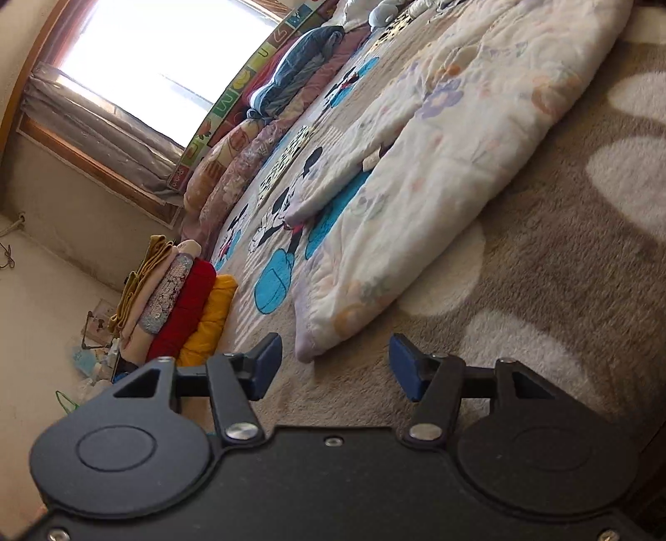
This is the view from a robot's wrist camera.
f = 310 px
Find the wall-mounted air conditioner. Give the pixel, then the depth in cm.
Not found
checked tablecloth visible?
No
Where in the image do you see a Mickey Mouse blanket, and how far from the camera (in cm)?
(562,291), 9.7 cm
